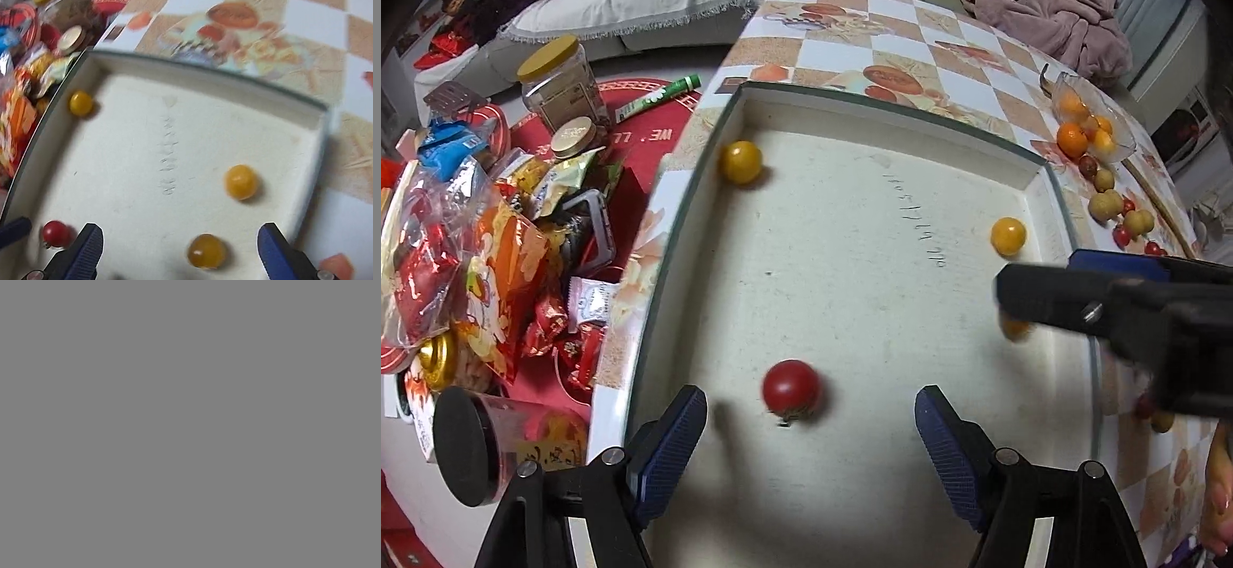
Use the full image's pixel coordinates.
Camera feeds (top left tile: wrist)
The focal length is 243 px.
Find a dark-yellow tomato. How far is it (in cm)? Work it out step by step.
Location: (205, 250)
Opposite edges: (187, 251), (226, 251)
Size in pixels = 226 - 187 = 39 px
True size ~ 2.3 cm
Distance = focal length * true size / size in pixels = 243 * 2.3 / 39 = 14.3 cm
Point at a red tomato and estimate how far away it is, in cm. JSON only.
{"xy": [56, 233], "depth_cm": 16.9}
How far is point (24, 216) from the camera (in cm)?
19.5
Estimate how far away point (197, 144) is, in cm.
17.5
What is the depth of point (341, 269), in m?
0.126
